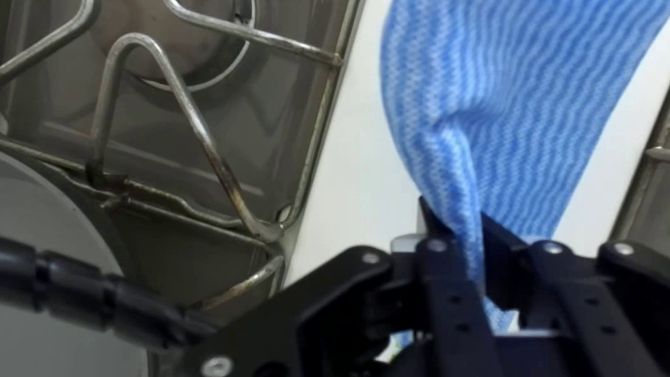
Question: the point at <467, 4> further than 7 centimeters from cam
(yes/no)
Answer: yes

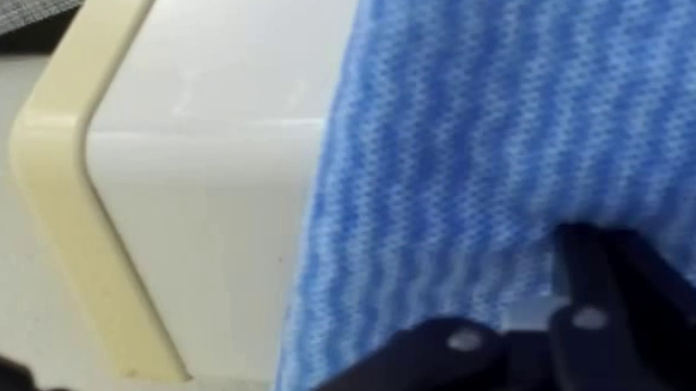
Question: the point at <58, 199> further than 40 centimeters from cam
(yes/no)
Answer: no

